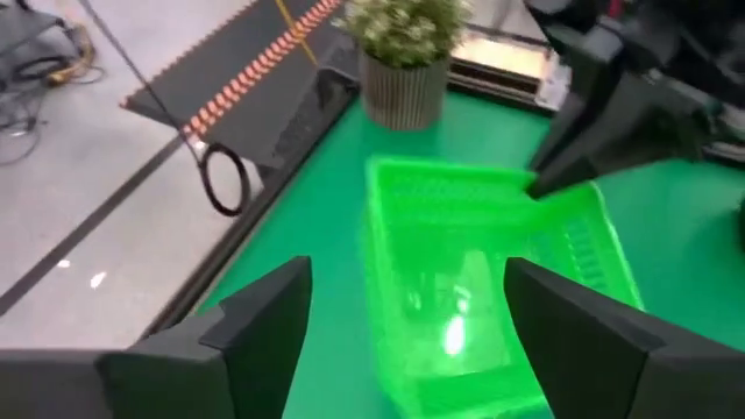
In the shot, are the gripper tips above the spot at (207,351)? Yes.
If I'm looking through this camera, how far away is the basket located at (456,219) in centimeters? Around 21.6 cm.
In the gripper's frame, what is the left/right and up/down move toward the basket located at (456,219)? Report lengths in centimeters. It's 3.6 cm right and 2.2 cm down.
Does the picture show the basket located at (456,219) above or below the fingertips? In the picture, the basket located at (456,219) is above the fingertips.
